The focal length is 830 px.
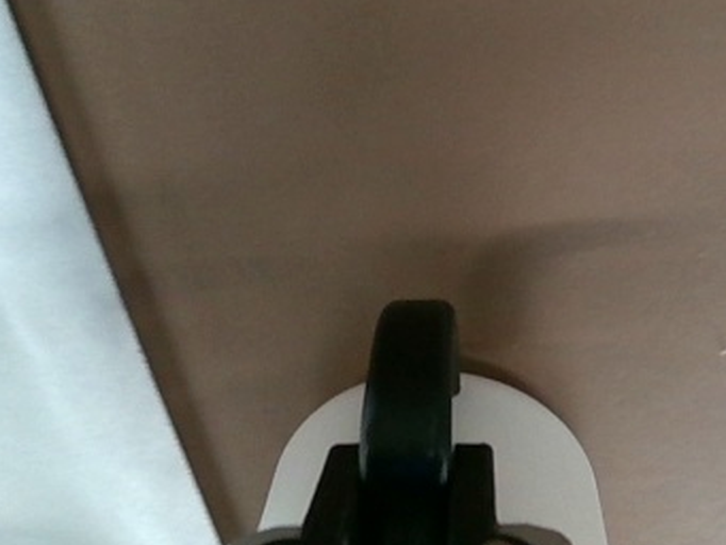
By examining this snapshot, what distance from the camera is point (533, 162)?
0.182 metres

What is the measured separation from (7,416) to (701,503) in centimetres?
20.0

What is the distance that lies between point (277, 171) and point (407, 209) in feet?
0.104

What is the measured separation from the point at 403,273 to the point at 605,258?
1.95 inches

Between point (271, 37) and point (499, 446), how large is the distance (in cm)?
10.1

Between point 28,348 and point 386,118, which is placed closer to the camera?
point 386,118

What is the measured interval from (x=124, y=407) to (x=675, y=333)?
0.153m

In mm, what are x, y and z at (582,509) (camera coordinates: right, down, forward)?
(48, 52, 182)

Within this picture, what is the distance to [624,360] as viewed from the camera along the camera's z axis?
0.678 feet

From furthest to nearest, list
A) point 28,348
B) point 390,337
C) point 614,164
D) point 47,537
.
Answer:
1. point 47,537
2. point 28,348
3. point 614,164
4. point 390,337

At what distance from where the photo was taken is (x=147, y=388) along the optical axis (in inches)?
9.52

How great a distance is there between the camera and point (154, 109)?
0.194 metres

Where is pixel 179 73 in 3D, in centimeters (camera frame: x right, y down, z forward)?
(-4.1, -4.5, 18.8)

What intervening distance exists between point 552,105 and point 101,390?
0.494 ft

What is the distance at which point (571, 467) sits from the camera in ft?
0.634

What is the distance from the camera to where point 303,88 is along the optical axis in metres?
0.184

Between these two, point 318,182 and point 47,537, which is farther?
point 47,537

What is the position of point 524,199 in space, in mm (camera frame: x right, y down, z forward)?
(38, -17, 188)

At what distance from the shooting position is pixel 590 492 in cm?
19.3

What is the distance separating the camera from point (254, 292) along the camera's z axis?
0.712ft

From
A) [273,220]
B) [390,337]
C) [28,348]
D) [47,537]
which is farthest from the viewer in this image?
[47,537]

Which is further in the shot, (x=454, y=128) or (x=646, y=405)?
(x=646, y=405)

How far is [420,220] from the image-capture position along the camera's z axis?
19.6 cm
